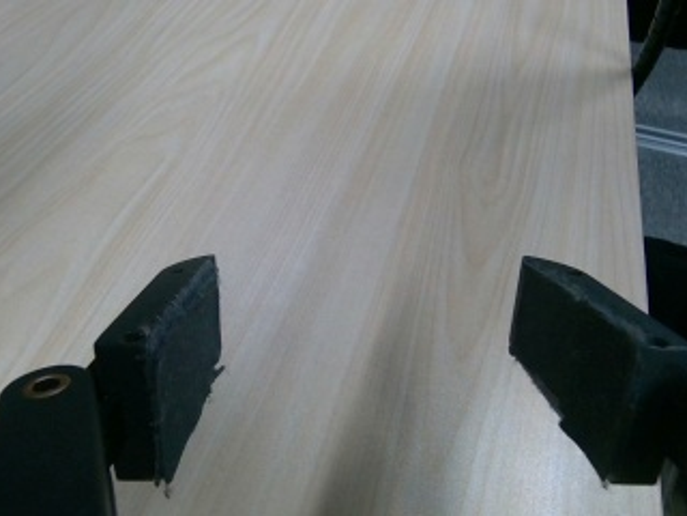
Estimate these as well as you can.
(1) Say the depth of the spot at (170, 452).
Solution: Around 7.5 centimetres.
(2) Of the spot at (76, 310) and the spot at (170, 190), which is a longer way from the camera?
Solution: The spot at (170, 190), I'd say.
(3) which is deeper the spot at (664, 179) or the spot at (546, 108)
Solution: The spot at (664, 179) sits farther back.
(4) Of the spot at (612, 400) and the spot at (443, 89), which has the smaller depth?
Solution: It's the spot at (612, 400).
